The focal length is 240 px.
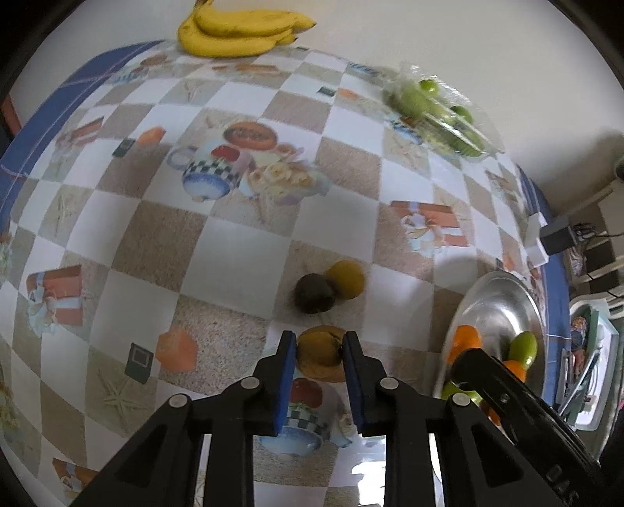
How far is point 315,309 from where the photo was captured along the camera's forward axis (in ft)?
0.484

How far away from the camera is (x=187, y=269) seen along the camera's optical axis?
0.148 metres

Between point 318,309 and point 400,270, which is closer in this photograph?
point 318,309

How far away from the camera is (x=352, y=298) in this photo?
0.161 meters

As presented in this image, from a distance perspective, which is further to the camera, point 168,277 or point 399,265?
point 399,265

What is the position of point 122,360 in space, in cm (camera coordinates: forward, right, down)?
(11.7, -13.3, 5.9)

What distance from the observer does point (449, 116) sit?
9.08 inches

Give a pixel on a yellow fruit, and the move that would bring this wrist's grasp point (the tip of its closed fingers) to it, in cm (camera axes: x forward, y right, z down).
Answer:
(346, 279), offset (2.5, 2.0, -3.2)

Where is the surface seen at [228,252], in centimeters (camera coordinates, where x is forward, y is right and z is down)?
(15.9, -6.1, -1.6)

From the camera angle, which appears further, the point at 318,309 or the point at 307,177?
the point at 307,177

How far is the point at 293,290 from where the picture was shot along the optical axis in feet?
0.539

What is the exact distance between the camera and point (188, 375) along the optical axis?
12.9 cm

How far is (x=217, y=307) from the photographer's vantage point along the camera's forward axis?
0.147m

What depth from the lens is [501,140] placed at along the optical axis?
0.793ft

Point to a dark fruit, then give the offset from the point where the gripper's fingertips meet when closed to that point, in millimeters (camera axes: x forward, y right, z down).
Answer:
(313, 298), offset (16, -1, -20)

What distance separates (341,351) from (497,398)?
8.8 centimetres

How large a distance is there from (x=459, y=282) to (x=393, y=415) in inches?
7.45

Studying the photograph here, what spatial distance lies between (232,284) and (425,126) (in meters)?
0.323

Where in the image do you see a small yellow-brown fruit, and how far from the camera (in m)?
(318, 350), 0.116 m

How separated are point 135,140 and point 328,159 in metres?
0.196
